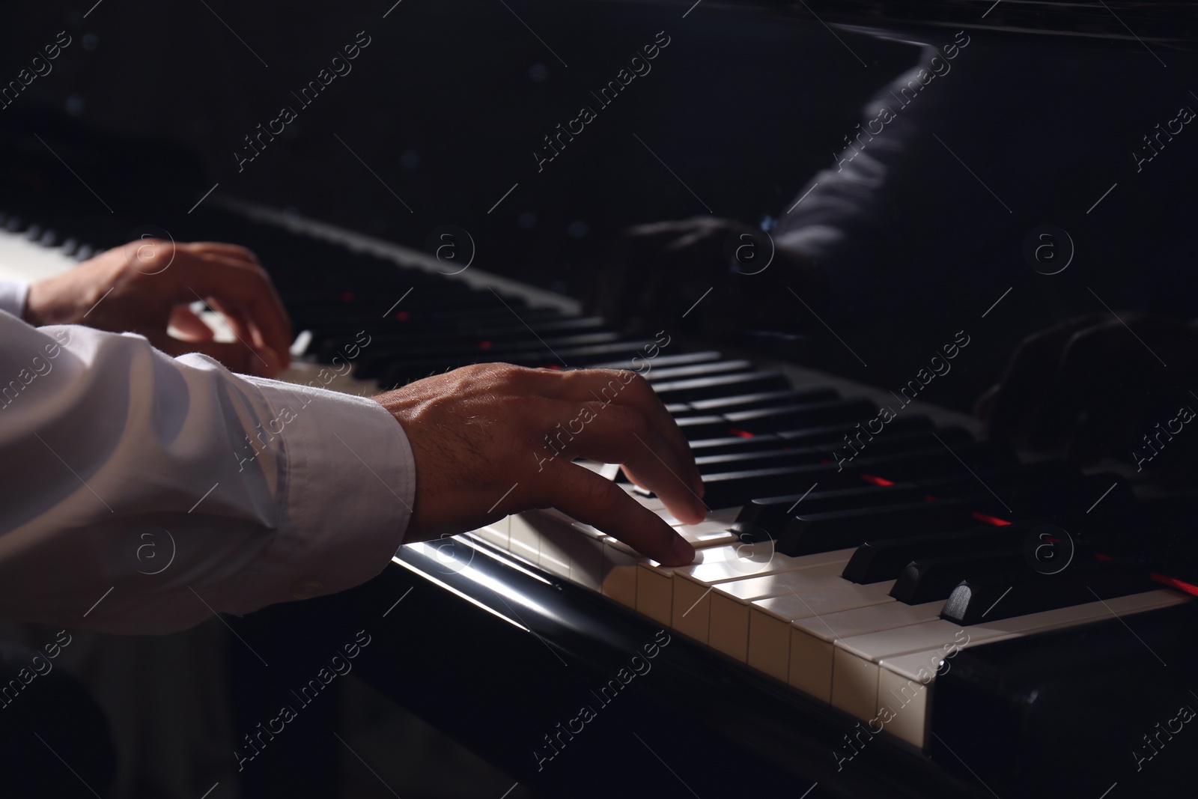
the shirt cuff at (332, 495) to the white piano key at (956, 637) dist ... 0.245 metres.
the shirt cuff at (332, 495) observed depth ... 0.643 metres.
